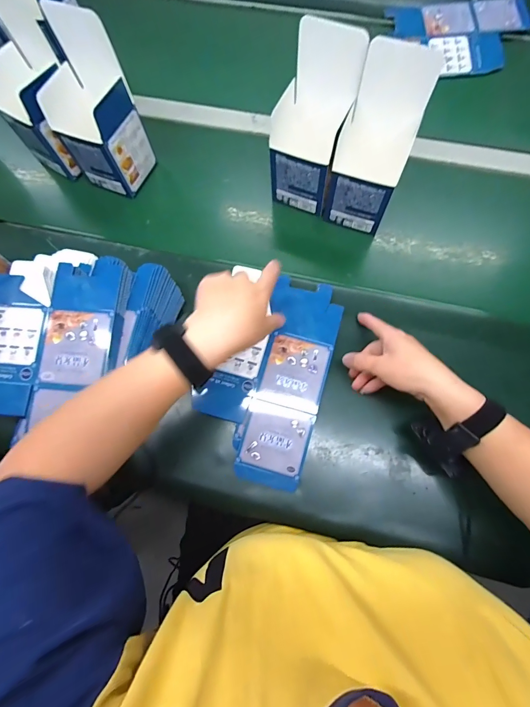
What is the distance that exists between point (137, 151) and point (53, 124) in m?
0.102

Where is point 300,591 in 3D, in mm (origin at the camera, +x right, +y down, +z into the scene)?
(25, 164, 219)

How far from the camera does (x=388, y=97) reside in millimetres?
364

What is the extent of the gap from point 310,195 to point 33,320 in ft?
1.275

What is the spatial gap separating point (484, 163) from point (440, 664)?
2.153 feet

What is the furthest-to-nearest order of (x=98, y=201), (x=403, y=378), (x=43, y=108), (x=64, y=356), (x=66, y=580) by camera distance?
(x=98, y=201) → (x=43, y=108) → (x=64, y=356) → (x=403, y=378) → (x=66, y=580)

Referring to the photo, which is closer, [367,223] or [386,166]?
[386,166]

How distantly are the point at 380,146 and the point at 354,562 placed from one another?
1.423ft

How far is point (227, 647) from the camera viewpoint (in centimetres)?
18.1

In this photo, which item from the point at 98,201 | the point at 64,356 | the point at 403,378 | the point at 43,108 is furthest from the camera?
the point at 98,201

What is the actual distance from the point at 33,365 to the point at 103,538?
23.6cm

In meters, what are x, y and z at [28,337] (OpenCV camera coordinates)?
(-0.268, -0.018, 0.379)

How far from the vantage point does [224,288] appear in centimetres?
31.4

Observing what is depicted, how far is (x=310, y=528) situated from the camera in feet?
1.236

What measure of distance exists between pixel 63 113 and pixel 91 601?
1.807ft

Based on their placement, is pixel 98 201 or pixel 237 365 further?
pixel 98 201

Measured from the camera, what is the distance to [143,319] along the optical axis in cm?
40.5

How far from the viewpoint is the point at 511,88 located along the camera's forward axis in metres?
0.533

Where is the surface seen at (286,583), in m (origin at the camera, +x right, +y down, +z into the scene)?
(0.015, 0.161, 0.223)

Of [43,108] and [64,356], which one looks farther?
[43,108]

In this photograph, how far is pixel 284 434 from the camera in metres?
0.394

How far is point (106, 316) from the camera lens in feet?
1.251

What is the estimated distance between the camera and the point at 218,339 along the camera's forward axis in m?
0.288
